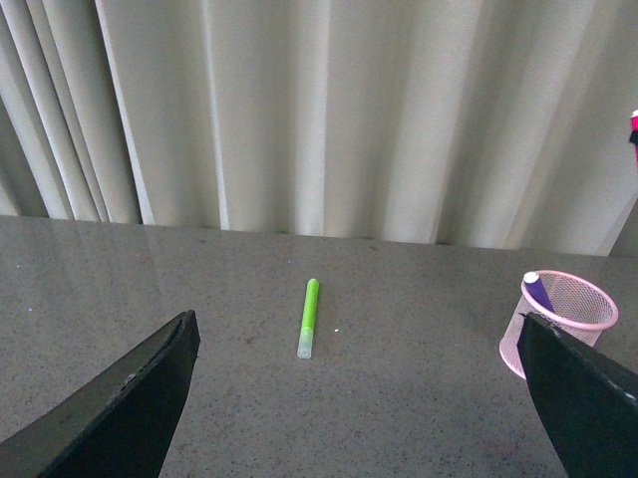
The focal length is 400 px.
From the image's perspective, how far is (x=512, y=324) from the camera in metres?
0.45

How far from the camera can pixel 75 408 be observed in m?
0.07

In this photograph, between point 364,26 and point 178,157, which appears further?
point 178,157

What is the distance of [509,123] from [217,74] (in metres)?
0.43

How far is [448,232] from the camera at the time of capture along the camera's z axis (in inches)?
27.95

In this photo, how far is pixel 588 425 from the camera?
0.08 metres

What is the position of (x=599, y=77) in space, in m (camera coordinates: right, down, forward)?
(0.396, -0.236, 0.554)

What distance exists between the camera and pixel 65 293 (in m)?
0.53

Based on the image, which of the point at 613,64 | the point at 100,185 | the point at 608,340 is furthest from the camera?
the point at 100,185

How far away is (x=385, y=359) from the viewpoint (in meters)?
0.45

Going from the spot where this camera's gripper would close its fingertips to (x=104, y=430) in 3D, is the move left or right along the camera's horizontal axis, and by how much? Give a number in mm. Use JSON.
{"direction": "left", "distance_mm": 43}

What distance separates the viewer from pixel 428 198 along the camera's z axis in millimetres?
637

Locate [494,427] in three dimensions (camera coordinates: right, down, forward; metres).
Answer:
(0.172, 0.179, 0.384)

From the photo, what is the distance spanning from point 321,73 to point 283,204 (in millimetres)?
232

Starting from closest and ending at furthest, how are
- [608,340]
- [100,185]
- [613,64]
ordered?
1. [608,340]
2. [613,64]
3. [100,185]

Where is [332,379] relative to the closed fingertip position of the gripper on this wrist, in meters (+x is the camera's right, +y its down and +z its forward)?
(0.006, 0.124, 0.324)

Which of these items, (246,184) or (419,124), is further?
(246,184)

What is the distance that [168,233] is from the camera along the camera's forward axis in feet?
2.25

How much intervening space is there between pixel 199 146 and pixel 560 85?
0.53m

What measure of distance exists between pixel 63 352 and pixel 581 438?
1.655 ft

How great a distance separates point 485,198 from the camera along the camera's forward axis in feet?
2.14

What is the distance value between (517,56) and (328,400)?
1.684 feet

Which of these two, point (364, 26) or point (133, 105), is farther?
point (133, 105)

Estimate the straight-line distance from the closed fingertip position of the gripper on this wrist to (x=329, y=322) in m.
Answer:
0.41

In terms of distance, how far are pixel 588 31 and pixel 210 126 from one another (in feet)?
1.72

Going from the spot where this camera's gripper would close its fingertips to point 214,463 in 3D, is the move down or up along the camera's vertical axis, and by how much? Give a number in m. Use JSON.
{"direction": "down", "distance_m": 0.167}

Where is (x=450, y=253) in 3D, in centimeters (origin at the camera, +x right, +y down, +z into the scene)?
(22.1, 1.5, 66.8)
